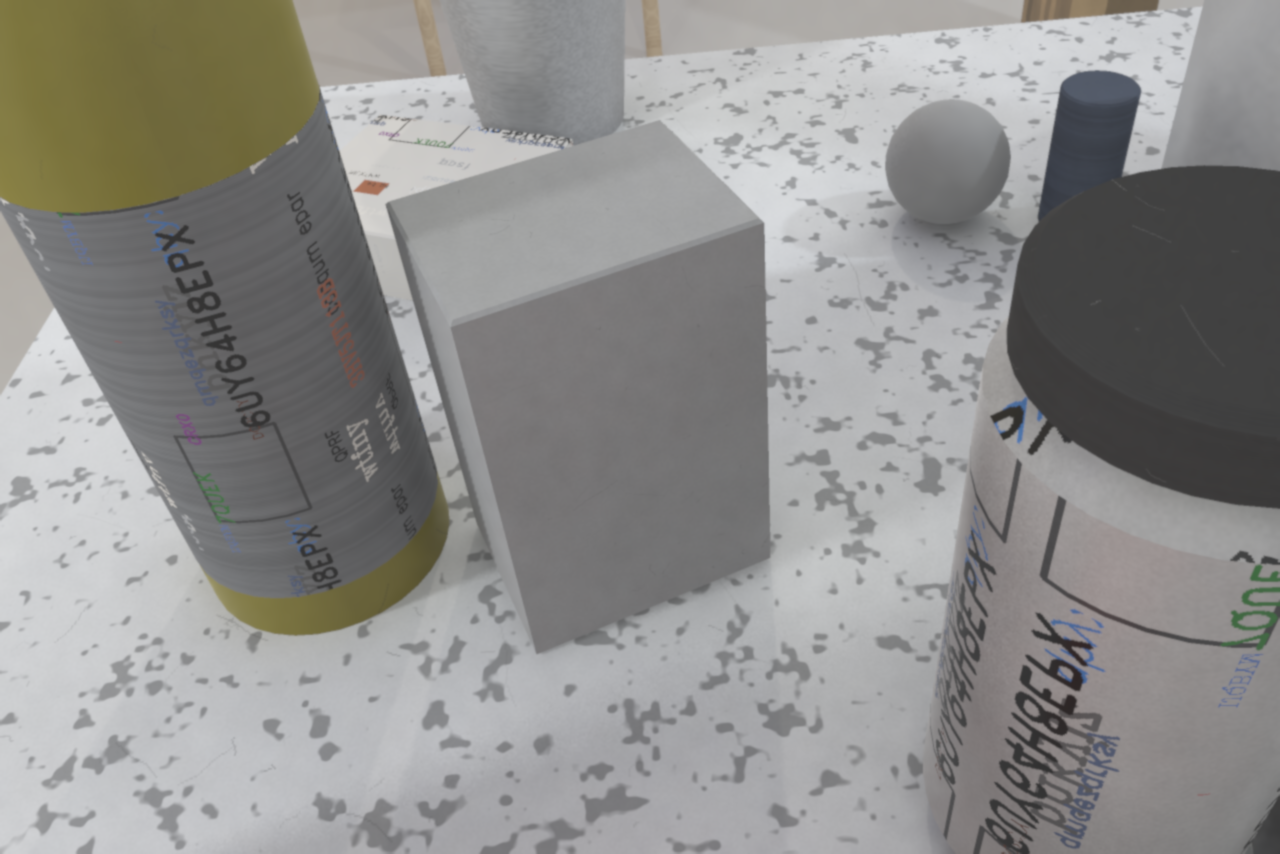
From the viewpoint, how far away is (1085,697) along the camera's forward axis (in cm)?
16.0

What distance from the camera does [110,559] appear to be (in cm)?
30.0

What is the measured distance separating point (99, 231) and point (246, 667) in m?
0.119

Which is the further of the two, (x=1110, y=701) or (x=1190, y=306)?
(x=1110, y=701)

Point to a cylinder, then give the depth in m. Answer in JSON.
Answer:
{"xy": [1089, 134], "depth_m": 0.339}

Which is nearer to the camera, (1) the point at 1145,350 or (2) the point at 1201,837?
(1) the point at 1145,350

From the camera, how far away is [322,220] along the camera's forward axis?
8.60 inches

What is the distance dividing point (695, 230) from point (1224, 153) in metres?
0.156

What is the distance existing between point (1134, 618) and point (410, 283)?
0.156 m

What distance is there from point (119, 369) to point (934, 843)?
186 mm

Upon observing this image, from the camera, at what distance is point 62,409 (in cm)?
34.9

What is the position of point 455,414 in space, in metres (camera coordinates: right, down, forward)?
(-0.040, -0.003, 0.245)

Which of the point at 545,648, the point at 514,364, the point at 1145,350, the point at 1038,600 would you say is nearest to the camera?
the point at 1145,350

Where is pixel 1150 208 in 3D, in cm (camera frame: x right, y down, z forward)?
(6.9, -2.9, 15.1)

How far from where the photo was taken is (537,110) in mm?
420

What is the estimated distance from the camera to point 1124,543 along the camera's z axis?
13.8 centimetres

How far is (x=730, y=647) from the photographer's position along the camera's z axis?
262 mm

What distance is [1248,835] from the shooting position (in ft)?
0.609
